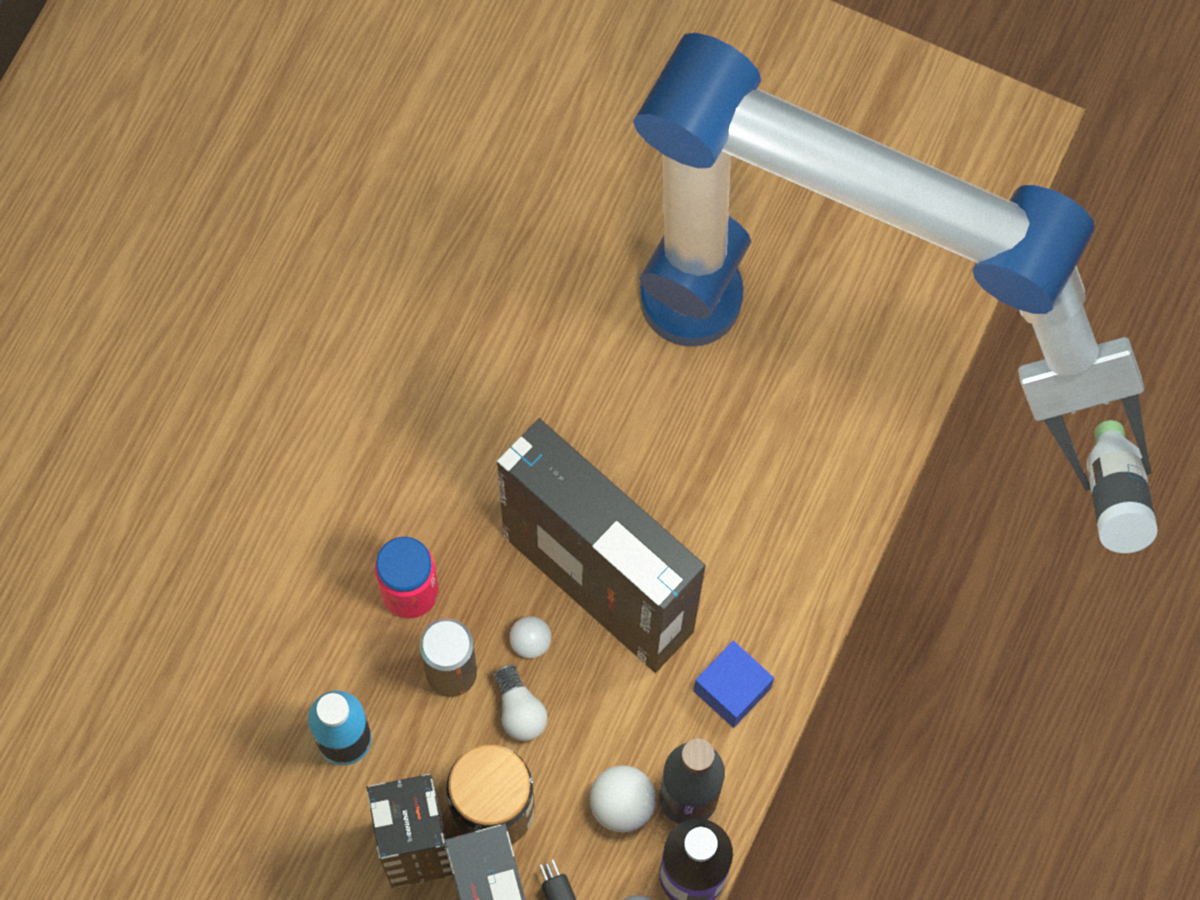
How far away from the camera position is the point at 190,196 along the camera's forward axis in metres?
3.09

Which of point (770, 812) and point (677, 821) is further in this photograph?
point (770, 812)

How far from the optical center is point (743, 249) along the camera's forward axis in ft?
9.66

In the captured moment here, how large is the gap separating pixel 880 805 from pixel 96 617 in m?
1.14

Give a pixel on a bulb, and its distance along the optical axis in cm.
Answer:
(519, 706), 289.0 cm

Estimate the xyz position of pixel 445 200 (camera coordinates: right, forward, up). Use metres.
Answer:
(-0.167, 3.096, 0.270)

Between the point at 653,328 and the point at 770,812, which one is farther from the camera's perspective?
the point at 770,812

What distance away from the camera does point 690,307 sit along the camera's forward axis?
2.95 metres

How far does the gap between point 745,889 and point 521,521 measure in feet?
3.01

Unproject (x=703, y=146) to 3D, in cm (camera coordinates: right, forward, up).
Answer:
(9.2, 254.7, 27.0)

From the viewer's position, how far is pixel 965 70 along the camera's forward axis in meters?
3.15

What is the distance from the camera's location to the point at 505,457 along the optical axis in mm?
2720

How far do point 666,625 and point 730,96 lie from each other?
0.53 metres

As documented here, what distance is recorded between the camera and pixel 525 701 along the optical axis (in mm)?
2893

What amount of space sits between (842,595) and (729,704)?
18.5 cm

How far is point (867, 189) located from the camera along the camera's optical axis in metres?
2.61

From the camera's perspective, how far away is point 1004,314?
3817 millimetres

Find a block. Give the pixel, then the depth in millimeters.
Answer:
(733,684), 2886 millimeters

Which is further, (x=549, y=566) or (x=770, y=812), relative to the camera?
(x=770, y=812)
